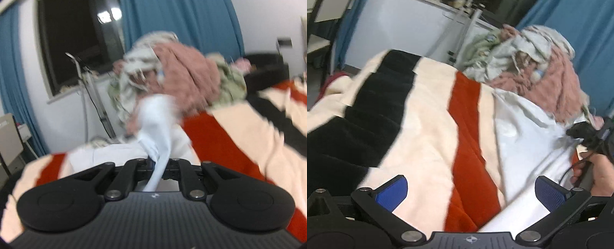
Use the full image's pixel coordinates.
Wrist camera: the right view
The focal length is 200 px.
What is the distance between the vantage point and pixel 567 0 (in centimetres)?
131.6

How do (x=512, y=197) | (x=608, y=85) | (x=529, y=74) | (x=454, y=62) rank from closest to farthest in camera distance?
(x=512, y=197) < (x=529, y=74) < (x=454, y=62) < (x=608, y=85)

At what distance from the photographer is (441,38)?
53.61 inches

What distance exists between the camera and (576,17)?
1396mm

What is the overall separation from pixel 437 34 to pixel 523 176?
1.50 m

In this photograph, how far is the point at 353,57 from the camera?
164.6 centimetres

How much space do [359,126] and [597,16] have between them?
2057 millimetres

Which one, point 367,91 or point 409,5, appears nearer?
point 367,91

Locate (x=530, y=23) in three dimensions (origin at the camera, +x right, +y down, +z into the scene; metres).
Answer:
(0.572, -0.846, 1.459)

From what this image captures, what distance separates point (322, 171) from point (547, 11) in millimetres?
1819

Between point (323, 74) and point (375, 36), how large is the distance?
592 mm

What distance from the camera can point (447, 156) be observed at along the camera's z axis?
319mm

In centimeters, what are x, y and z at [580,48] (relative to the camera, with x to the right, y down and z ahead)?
(111.0, -72.8, 155.2)

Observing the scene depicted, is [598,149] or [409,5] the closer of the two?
[598,149]

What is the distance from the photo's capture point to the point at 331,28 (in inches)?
49.85

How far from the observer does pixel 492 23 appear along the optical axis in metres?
1.62

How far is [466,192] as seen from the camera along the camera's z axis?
0.28m

